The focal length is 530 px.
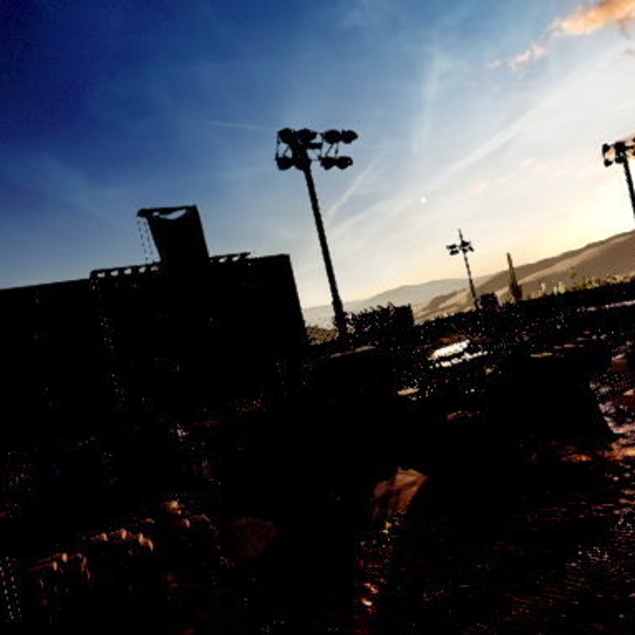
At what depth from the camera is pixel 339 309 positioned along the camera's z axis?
691 inches

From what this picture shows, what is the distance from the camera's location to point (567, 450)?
578 inches

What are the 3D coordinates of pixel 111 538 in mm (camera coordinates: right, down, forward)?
(-4658, 5064, 12618)

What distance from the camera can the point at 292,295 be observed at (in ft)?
152

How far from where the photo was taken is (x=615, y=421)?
16.5 meters

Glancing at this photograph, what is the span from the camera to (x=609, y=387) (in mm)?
20236

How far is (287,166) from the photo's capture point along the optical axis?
16933mm

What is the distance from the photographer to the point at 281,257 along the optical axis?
152 feet

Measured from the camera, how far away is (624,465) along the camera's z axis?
1224cm

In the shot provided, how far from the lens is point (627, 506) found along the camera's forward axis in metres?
10.6
